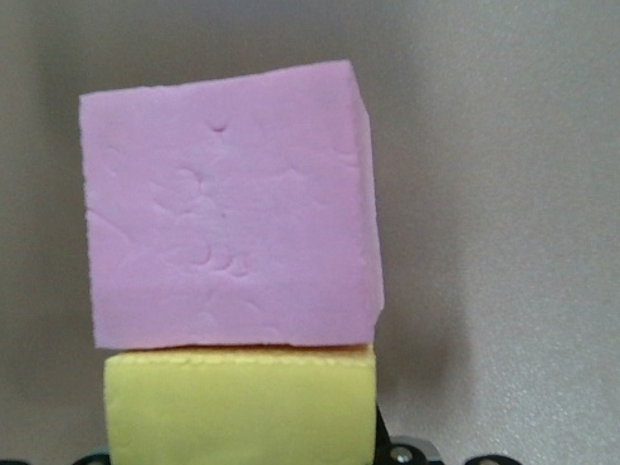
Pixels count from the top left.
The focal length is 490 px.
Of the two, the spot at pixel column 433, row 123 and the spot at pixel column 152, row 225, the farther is the spot at pixel column 433, row 123.
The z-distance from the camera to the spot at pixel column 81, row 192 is 6.9 inches.
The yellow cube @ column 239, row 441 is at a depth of 3.8 inches.
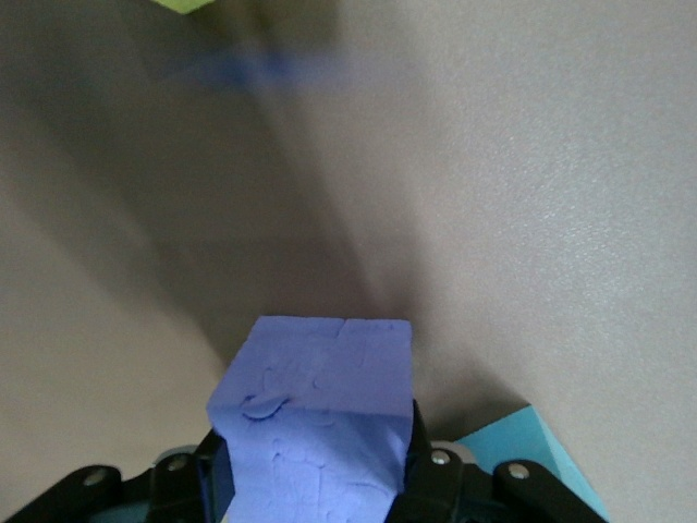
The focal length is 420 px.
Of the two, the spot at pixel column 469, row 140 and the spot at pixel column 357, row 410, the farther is the spot at pixel column 469, row 140.
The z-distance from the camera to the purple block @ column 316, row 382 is 4.9 inches.
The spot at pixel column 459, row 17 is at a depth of 5.1 inches.
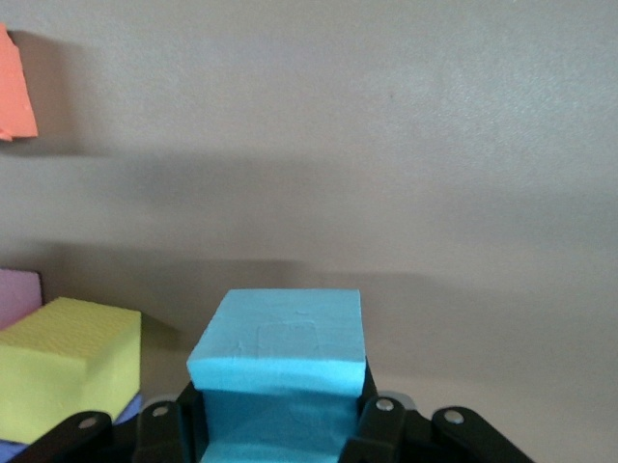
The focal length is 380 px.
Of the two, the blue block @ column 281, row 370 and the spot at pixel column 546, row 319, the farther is the spot at pixel column 546, row 319.
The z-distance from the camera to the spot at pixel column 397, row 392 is 10.0 inches.
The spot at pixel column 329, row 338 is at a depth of 5.1 inches.
